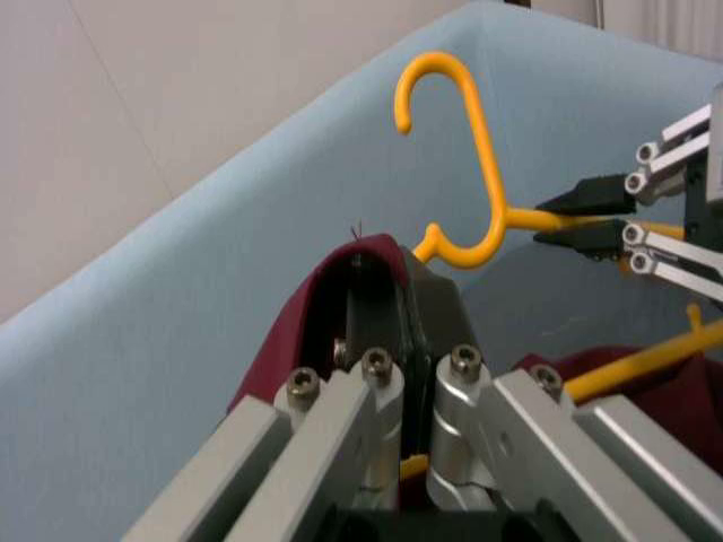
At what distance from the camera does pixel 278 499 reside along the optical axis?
0.199ft

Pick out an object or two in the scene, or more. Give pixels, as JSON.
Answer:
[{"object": "garment", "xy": [297, 328]}, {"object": "hanger", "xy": [482, 148]}]

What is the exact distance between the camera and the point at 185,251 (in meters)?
0.539

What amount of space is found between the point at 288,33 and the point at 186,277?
1.236ft

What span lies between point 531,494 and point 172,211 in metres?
0.594

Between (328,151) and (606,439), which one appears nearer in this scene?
(606,439)

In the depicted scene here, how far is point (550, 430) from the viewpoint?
69 millimetres

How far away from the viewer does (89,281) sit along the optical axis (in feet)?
1.711

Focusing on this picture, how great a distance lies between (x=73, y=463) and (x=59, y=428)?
45mm

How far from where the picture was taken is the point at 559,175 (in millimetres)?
647

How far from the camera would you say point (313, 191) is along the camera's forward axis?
0.596m

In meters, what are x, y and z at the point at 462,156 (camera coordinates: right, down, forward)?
(0.205, -0.170, 0.698)

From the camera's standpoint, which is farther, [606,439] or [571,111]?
[571,111]

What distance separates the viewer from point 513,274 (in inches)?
26.90

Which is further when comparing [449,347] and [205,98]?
[205,98]

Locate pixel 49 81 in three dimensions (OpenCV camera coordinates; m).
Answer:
(-0.451, -0.213, 0.534)

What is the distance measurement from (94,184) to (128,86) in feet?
0.427

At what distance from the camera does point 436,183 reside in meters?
0.685
